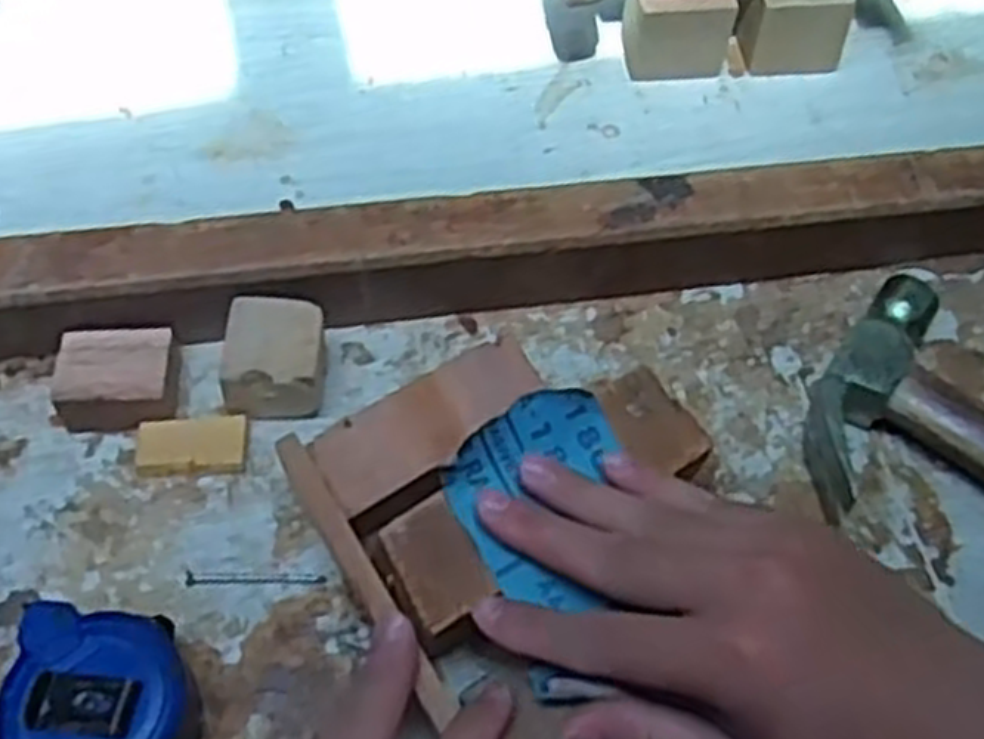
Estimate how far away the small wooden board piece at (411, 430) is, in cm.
43.9
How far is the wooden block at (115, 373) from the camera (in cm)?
46.5
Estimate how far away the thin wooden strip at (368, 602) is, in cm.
39.8
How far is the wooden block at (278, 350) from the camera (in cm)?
47.0
